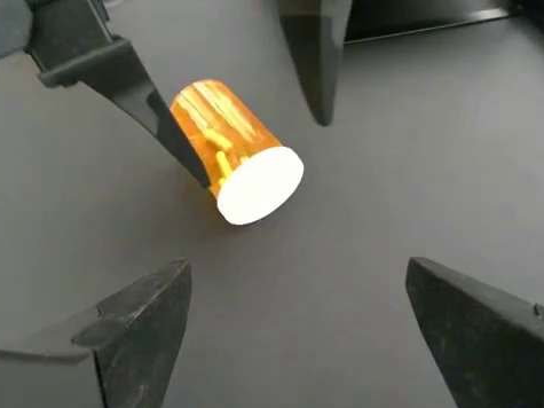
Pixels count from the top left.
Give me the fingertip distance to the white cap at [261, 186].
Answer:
The fingertips are 80 mm from the white cap at [261, 186].
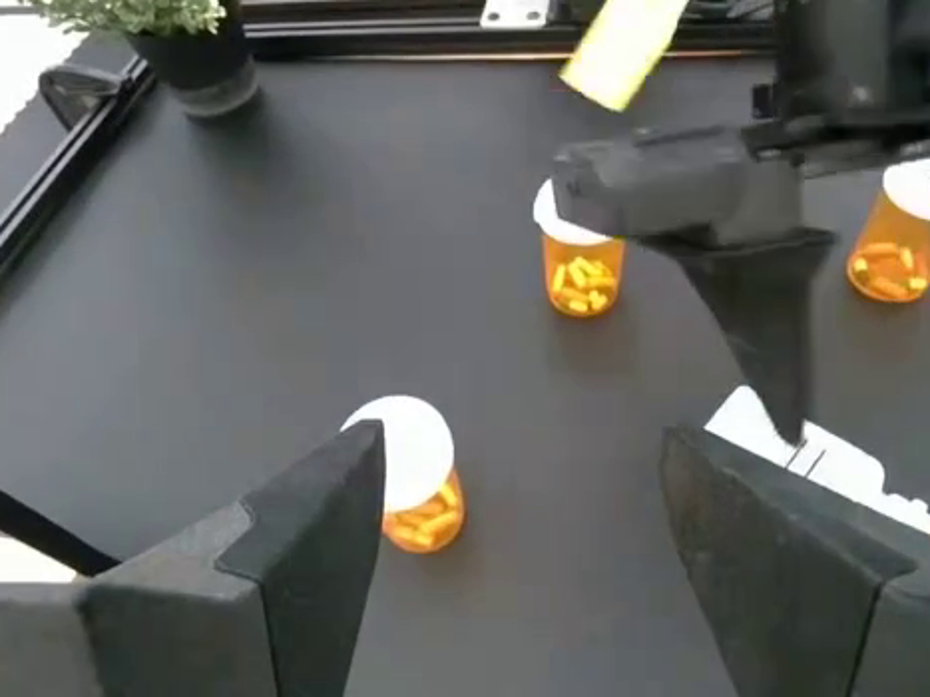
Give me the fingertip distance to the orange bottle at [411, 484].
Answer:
The fingertips are 133 mm from the orange bottle at [411, 484].
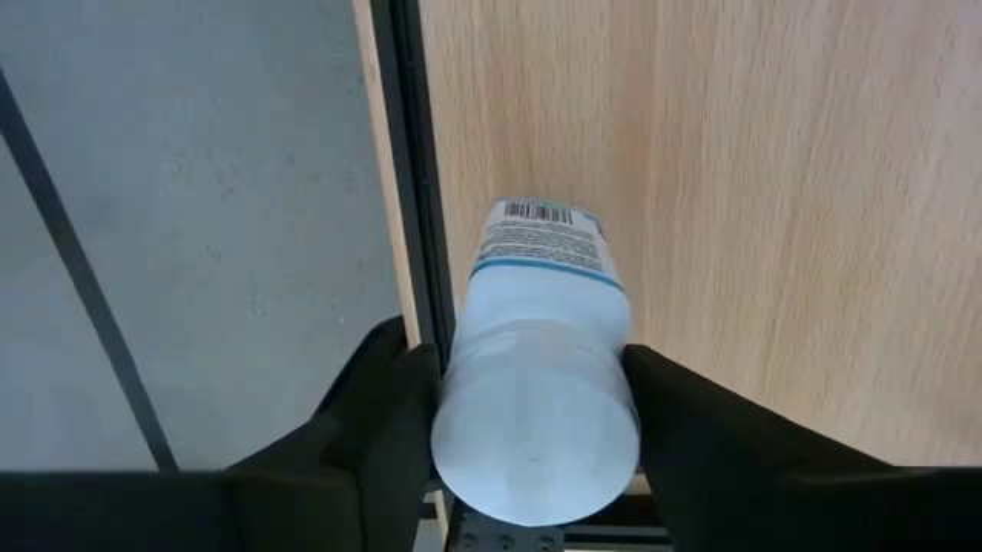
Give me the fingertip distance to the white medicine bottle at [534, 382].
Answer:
The fingertips are 24 mm from the white medicine bottle at [534, 382].
